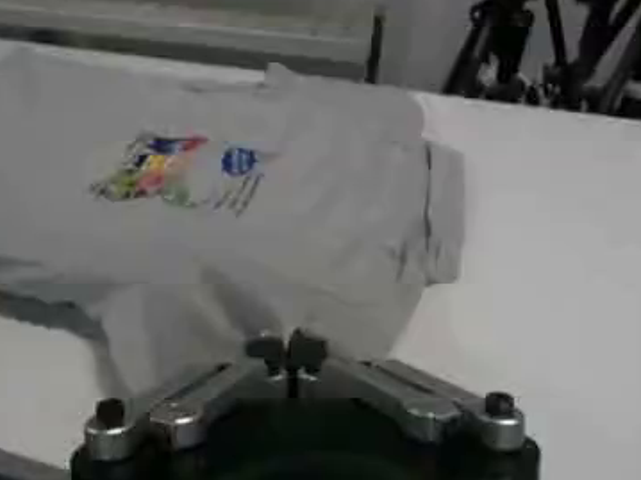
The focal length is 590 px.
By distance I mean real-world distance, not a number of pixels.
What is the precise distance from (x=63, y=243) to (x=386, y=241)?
24.9 cm

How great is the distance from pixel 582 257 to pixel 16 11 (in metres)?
1.24

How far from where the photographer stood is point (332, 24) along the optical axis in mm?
1212

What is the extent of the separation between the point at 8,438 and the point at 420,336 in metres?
0.25

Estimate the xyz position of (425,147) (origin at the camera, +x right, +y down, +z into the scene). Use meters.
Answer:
(0.106, -0.095, 0.614)

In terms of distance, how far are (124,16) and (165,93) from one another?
0.62 meters

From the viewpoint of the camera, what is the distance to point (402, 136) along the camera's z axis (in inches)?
25.21

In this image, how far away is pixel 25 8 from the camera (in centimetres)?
122.2

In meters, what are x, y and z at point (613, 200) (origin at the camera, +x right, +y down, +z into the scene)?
(0.267, -0.036, 0.562)

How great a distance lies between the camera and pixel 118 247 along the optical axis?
43.2cm

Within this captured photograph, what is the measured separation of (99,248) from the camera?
42.8 cm

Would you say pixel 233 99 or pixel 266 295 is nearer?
pixel 266 295

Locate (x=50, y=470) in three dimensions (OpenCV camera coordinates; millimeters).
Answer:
(-140, 120, 298)

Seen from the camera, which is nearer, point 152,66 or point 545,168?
point 545,168

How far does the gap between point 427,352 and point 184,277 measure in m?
0.17

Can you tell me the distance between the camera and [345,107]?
0.70m

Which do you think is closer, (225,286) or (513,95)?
(225,286)

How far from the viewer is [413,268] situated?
0.45 metres

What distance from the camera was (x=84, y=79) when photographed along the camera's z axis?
718 mm

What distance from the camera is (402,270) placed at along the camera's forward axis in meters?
0.44

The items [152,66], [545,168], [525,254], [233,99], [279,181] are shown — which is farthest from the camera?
[152,66]

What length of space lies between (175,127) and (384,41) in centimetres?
96.4

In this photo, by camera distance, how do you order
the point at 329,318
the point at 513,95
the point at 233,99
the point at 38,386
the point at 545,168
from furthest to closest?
1. the point at 513,95
2. the point at 233,99
3. the point at 545,168
4. the point at 329,318
5. the point at 38,386
